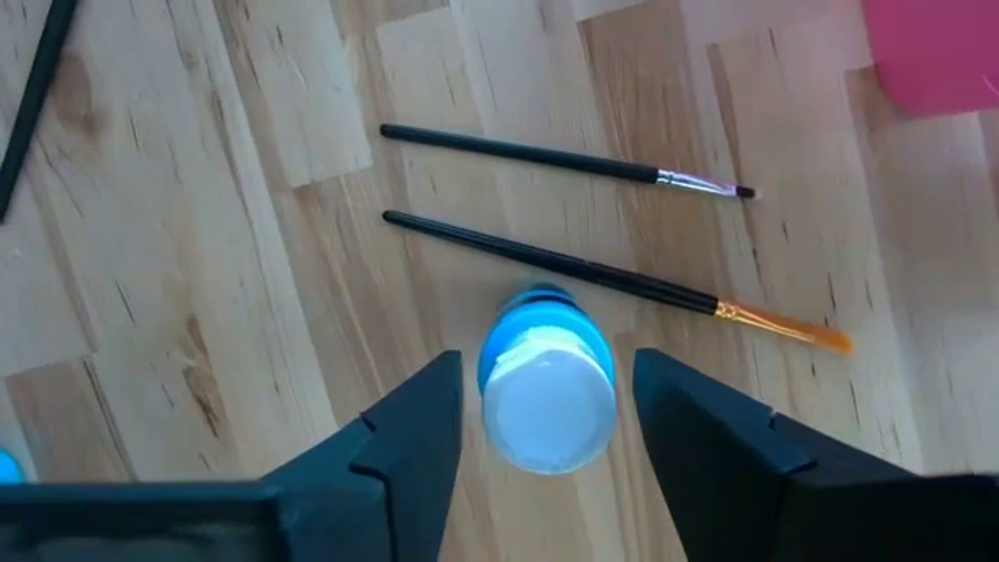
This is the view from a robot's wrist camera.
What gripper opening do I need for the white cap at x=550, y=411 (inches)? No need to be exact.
1
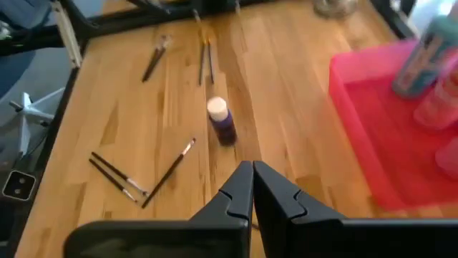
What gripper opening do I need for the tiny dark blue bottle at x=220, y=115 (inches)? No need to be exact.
1
